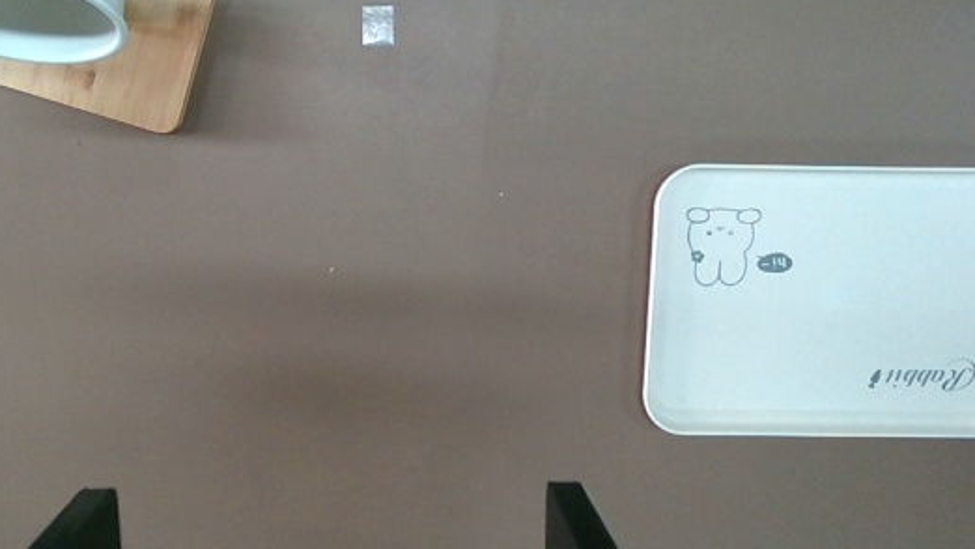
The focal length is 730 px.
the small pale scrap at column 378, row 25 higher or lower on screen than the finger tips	higher
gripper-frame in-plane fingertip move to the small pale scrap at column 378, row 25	6 mm to the right, 183 mm up
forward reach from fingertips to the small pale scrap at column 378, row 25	408 mm
